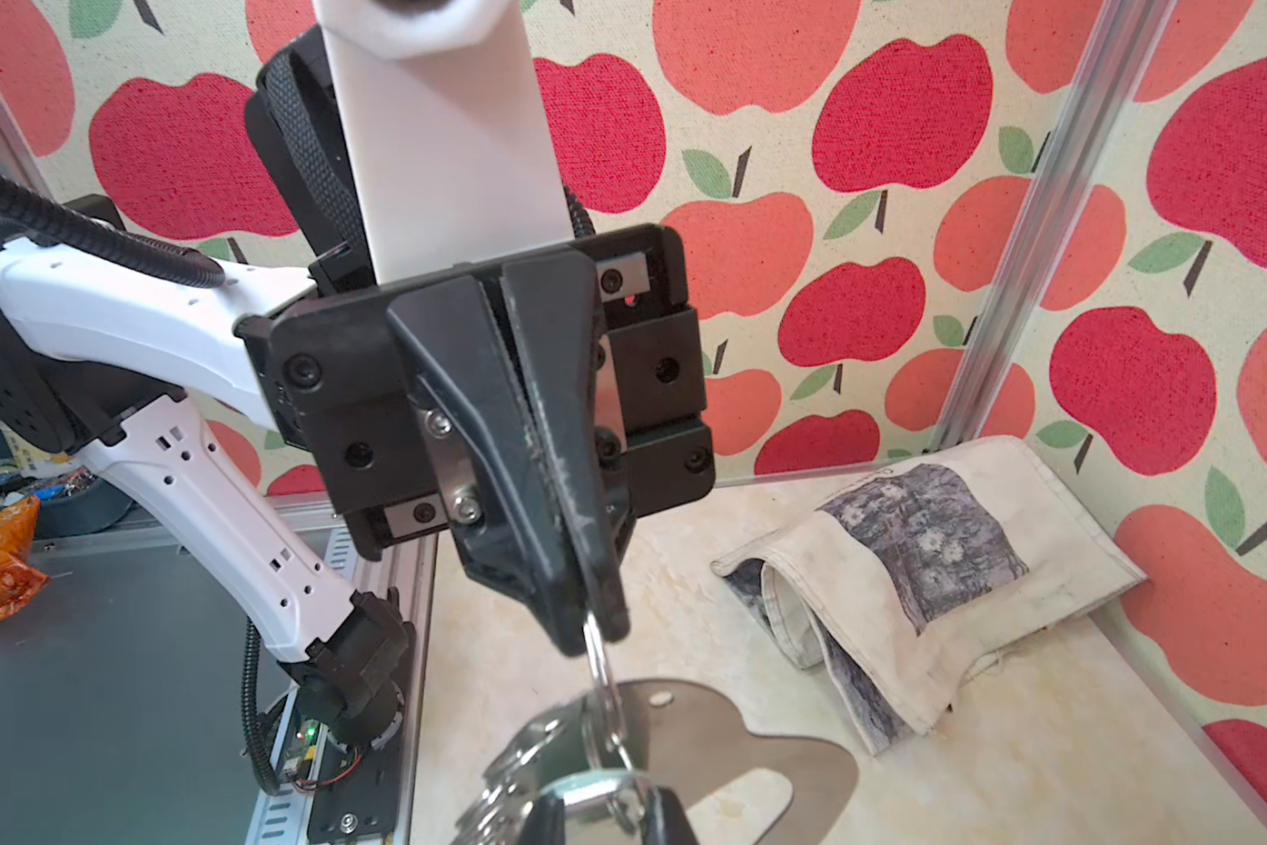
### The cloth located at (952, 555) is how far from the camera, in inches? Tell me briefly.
The range from the camera to the cloth located at (952, 555) is 24.5 in.

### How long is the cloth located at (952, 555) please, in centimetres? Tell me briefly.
The maximum extent of the cloth located at (952, 555) is roughly 34.8 cm.

